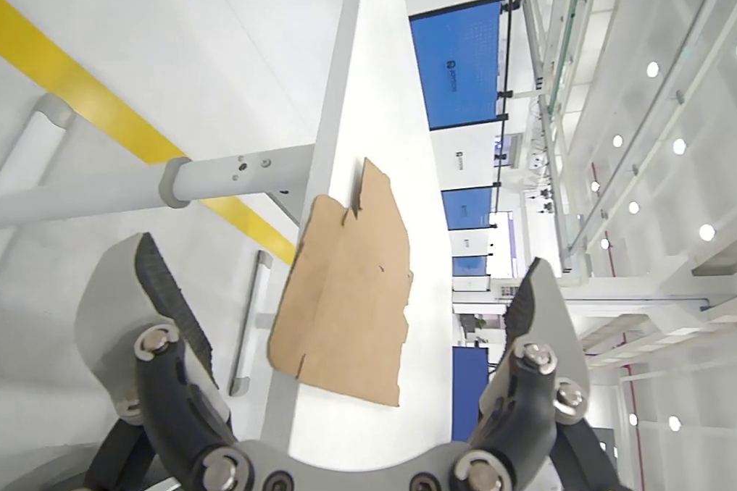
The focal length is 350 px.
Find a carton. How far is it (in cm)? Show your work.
Location: (348, 290)
Endpoints: (331, 391), (359, 166)
Span in the image = √((359 - 331)² + (391 - 166)²) = 227 px
Physical span ≈ 14.6 cm
Distance from the camera = focal length × physical span / span in the image = 350 × 14.6 / 227 = 22.5 cm
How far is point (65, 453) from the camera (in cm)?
67.1
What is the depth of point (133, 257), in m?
0.093
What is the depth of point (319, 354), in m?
0.172
